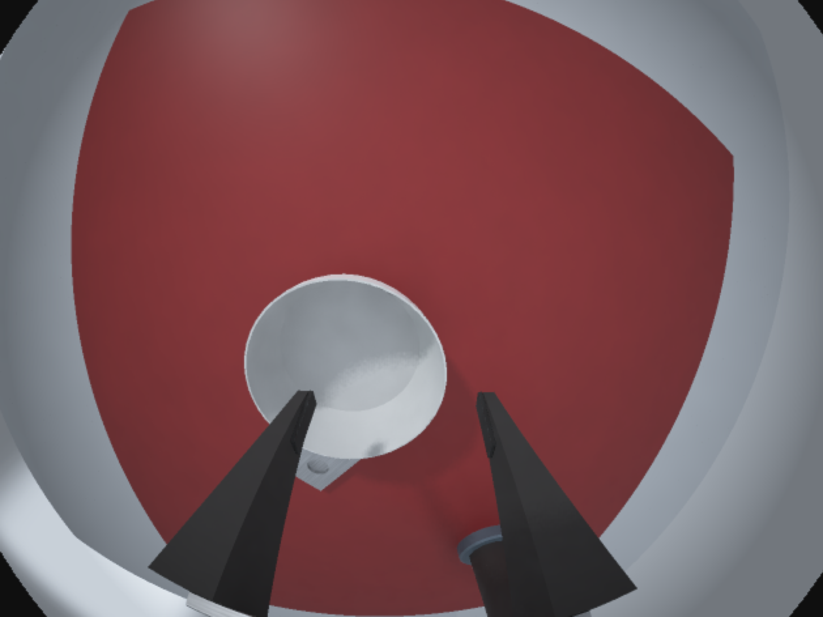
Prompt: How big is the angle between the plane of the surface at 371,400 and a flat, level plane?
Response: 1 deg

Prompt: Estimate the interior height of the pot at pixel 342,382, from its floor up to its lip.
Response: 5 cm

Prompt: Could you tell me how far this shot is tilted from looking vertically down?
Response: 17 deg

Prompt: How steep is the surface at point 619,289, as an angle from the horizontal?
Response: 0 deg

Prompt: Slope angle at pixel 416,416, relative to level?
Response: 84 deg

